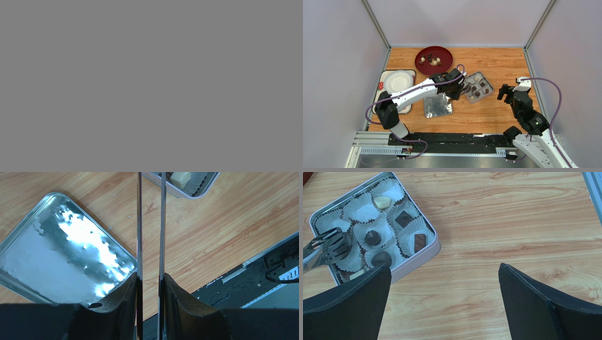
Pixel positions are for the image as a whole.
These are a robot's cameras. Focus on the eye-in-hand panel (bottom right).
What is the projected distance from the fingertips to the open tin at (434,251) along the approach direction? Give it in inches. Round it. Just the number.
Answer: 6
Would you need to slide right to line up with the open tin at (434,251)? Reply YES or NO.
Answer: NO
